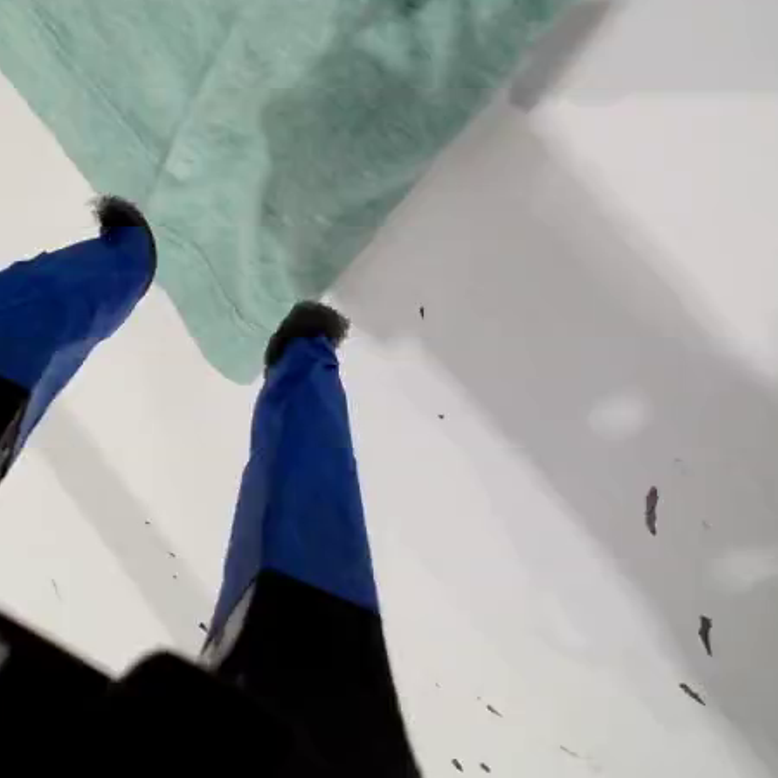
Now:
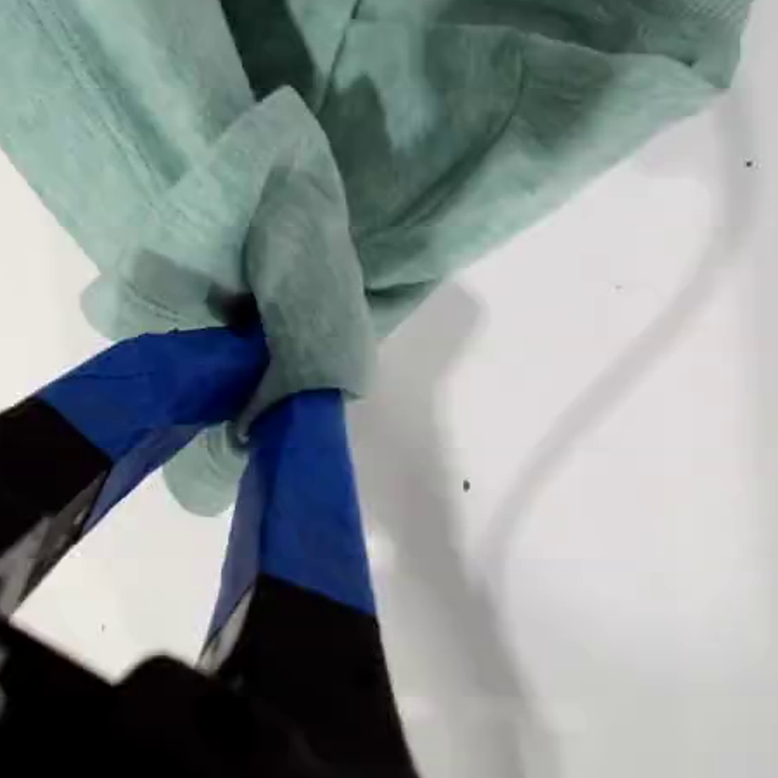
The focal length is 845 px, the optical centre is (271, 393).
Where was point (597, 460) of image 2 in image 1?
out of view
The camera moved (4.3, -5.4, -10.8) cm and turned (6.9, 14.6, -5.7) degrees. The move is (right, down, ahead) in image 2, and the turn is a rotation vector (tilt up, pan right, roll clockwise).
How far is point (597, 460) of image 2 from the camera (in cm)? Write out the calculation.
In image 1: out of view, so can't triangulate
Depth ≈ 22.2 cm
